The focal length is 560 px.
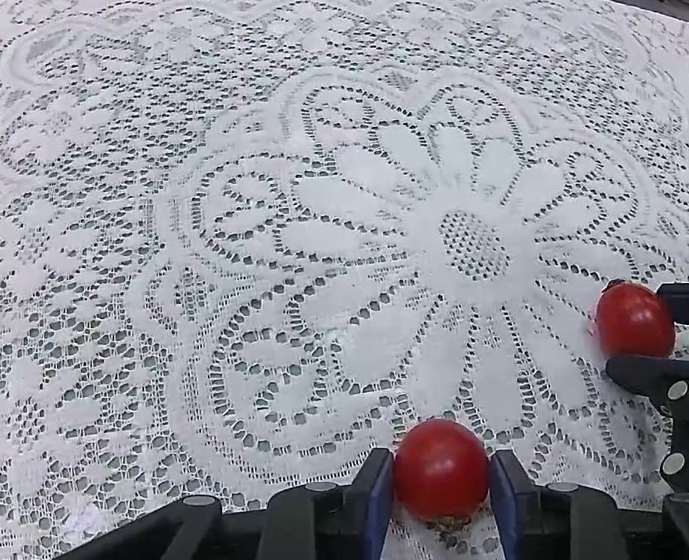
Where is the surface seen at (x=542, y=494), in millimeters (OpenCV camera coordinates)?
(39, 43, 102)

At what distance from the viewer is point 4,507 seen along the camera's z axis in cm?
14.4

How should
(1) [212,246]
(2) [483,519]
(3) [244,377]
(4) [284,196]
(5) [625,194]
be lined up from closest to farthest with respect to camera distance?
(2) [483,519], (3) [244,377], (1) [212,246], (4) [284,196], (5) [625,194]

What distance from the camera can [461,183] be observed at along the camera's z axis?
0.245 meters

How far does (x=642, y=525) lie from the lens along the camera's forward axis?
0.082 meters

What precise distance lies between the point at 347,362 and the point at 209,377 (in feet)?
0.155

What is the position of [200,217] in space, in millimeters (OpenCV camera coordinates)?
(-57, -25, 217)

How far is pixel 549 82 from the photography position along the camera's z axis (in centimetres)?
31.2

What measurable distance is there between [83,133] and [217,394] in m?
0.149

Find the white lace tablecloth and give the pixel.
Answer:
(144, 206)

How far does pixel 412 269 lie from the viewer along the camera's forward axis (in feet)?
0.699

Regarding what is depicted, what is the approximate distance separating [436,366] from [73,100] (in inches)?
8.68

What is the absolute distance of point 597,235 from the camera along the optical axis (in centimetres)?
23.9

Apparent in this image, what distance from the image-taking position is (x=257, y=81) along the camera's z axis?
27.2cm

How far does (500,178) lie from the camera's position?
252 millimetres

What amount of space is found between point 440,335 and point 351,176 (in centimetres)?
8.3

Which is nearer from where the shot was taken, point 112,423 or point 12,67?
point 112,423

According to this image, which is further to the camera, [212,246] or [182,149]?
[182,149]
